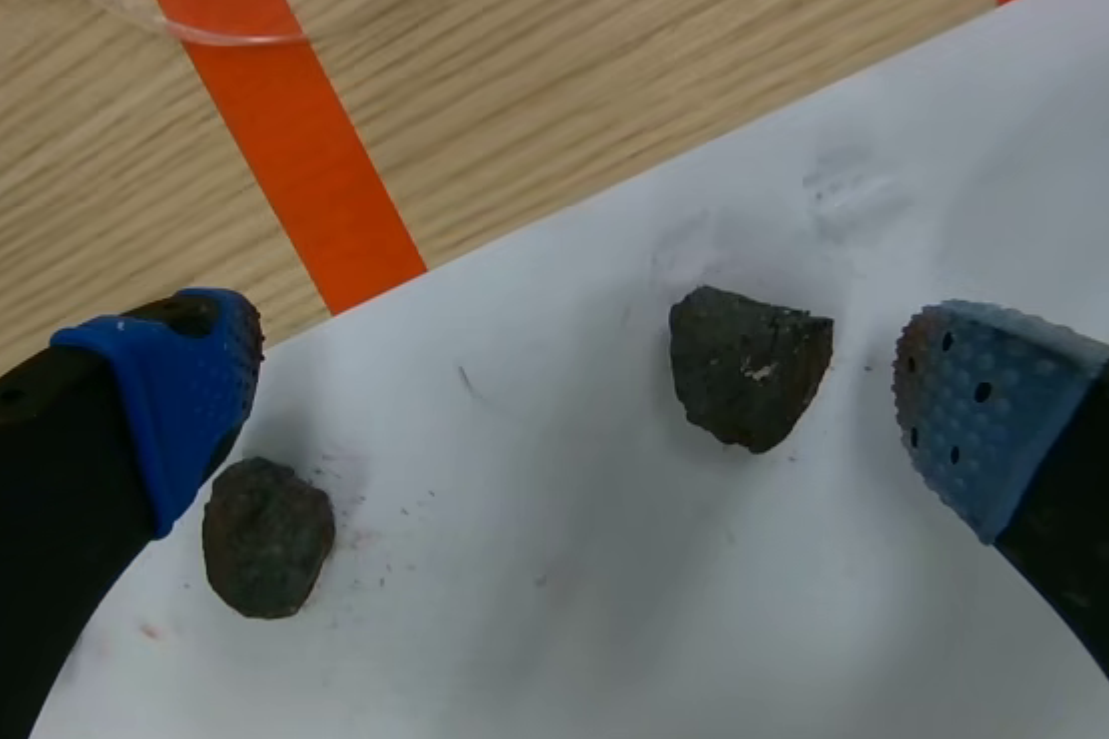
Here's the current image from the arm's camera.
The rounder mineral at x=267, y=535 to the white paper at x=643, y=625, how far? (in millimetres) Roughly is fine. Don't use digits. seventy-three millimetres
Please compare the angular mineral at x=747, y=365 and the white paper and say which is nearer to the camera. the angular mineral
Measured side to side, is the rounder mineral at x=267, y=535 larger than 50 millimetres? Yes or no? no
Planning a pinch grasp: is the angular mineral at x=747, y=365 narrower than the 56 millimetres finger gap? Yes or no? yes
